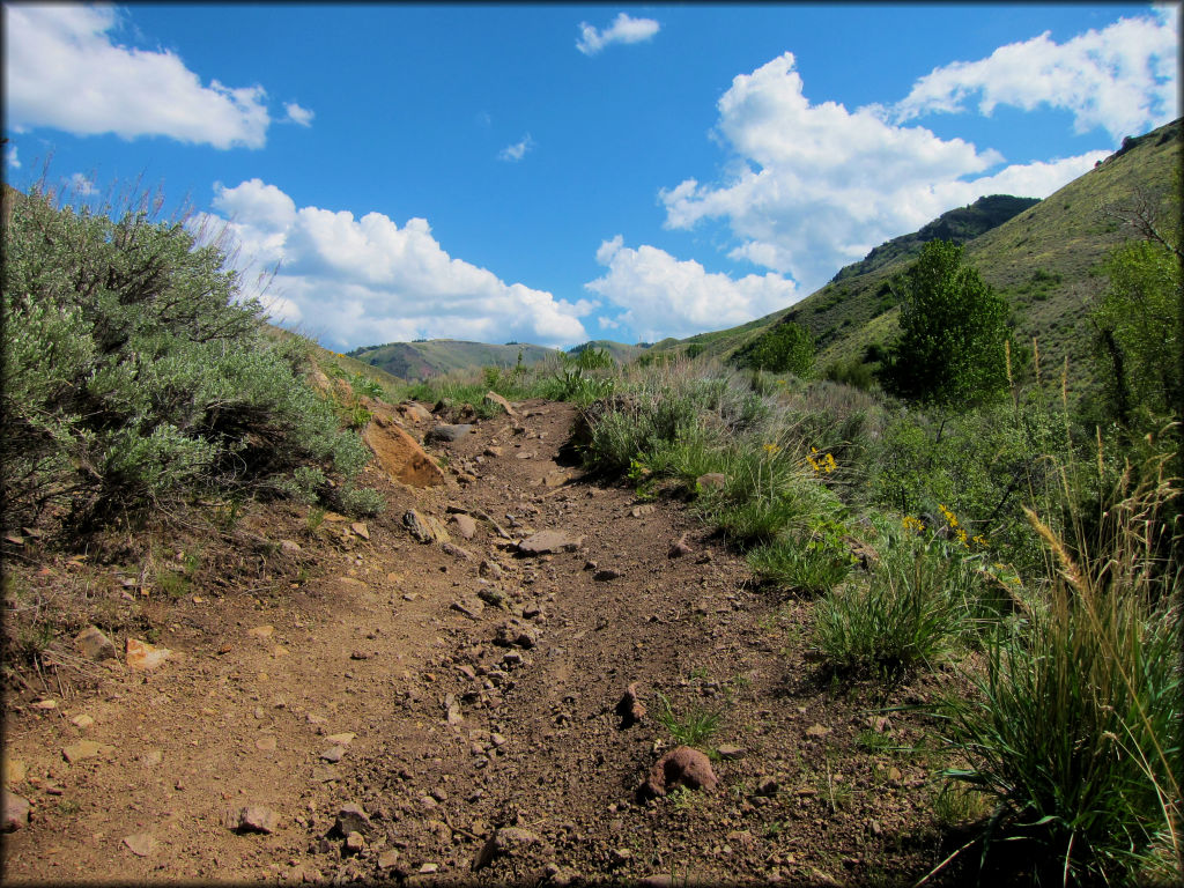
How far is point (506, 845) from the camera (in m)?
2.213
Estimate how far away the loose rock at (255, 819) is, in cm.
226.2
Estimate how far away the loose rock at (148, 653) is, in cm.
287.9
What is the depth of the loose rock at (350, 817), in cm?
237.9
